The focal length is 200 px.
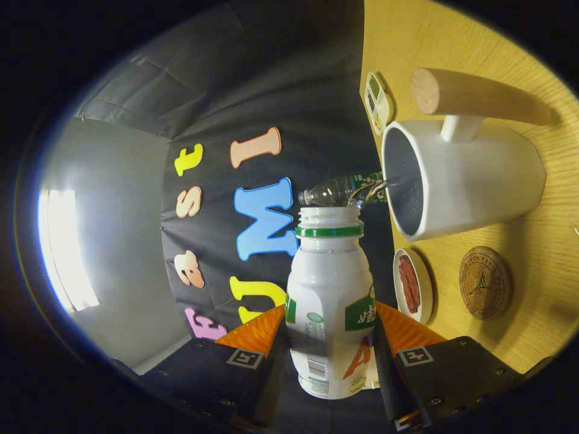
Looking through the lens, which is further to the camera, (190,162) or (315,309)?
(190,162)

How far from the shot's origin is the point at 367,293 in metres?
0.096

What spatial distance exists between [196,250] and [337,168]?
80.5 cm

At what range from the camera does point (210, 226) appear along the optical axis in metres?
0.907

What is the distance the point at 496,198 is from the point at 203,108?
4.258 ft

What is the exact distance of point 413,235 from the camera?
3.57 inches

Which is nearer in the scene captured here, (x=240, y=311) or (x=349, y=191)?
(x=349, y=191)

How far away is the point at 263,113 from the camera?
82.5 cm

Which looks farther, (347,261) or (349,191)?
(349,191)

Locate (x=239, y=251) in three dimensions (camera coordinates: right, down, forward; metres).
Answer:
(-0.224, 0.169, 0.842)

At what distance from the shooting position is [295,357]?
104 millimetres

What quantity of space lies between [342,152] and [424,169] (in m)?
0.719

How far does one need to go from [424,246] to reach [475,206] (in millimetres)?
285

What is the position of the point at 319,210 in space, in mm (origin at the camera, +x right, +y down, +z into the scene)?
(16, -4, 105)

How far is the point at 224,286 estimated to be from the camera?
865 millimetres

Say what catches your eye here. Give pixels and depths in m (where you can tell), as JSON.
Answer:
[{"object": "wooden table", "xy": [563, 253]}, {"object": "round cork coaster", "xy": [485, 282], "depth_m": 0.104}, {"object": "white juice bottle", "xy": [328, 301], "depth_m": 0.091}, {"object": "wooden handle", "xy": [479, 96]}, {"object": "clear plastic bottle", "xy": [340, 190]}, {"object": "small compartment tray", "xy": [377, 102], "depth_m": 0.369}]

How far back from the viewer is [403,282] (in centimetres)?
34.0

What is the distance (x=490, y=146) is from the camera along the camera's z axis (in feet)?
0.175
